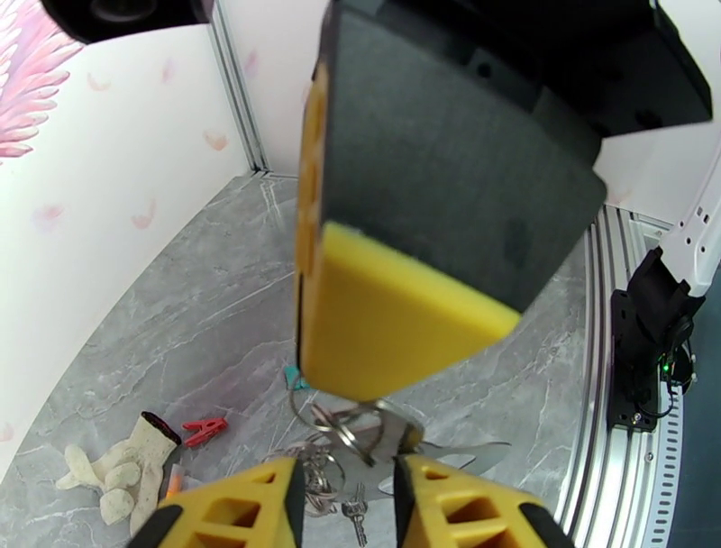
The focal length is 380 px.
The remaining forward travel before the fingers are even with the tiny grey-silver metal keys at column 354, row 516 is 11.0 centimeters.
To point right at the tiny grey-silver metal keys at column 354, row 516, I need to shift 0.0 centimeters to the left and 24.8 centimeters down.
